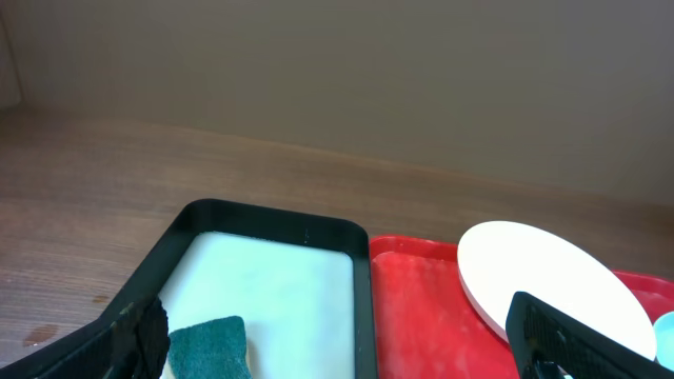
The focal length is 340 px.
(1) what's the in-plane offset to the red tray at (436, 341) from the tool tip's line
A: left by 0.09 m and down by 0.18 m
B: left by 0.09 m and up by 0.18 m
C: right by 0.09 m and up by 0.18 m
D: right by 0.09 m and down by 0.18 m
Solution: D: right by 0.09 m and down by 0.18 m
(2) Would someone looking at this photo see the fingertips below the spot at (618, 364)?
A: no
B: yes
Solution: A: no
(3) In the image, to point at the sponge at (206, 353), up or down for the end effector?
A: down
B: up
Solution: A: down
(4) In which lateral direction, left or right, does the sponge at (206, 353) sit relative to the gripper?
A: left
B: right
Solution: A: left
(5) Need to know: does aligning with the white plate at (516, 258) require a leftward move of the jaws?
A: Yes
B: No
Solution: B: No
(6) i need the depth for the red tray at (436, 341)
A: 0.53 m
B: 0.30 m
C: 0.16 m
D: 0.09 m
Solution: B: 0.30 m
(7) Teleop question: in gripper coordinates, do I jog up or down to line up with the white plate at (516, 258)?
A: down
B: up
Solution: A: down
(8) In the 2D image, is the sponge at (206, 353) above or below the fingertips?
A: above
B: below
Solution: B: below
